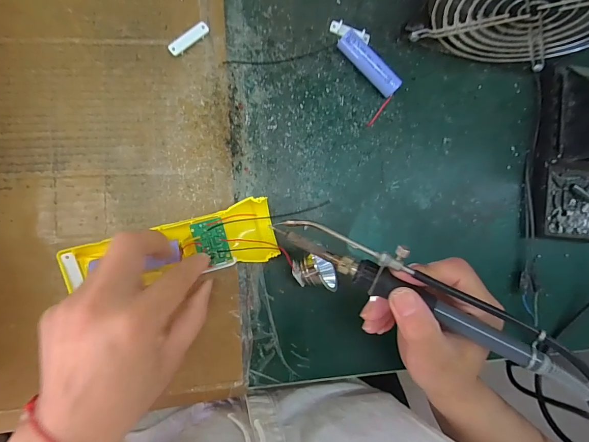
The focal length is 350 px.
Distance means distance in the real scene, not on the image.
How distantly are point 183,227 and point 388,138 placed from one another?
0.638 ft

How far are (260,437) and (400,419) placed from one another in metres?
0.106

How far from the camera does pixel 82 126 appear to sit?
0.886 feet

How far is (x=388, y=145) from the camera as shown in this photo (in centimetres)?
31.6

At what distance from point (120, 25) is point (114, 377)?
0.260m

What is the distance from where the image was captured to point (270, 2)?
0.298m

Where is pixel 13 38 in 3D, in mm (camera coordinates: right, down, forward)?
(-217, -141, 260)

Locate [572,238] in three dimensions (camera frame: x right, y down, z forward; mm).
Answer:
(254, 16, 329)

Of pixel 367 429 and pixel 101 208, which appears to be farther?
pixel 101 208

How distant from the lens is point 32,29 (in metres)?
0.262

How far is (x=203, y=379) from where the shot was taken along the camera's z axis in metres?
0.284

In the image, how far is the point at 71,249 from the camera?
25.4 centimetres

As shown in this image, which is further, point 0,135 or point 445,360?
point 0,135

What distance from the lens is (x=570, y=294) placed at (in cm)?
33.1

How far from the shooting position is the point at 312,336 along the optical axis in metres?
0.306

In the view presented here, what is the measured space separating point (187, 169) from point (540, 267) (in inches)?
12.97

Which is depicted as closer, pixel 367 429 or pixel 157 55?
pixel 367 429

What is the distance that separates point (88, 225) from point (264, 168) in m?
0.151

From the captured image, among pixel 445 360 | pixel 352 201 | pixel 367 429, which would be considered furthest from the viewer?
pixel 352 201

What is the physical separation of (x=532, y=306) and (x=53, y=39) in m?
0.466

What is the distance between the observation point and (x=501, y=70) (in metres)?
0.321

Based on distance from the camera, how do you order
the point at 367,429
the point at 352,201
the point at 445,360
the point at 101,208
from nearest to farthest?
1. the point at 445,360
2. the point at 367,429
3. the point at 101,208
4. the point at 352,201

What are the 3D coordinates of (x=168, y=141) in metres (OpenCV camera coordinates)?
(-0.104, -0.065, 0.281)
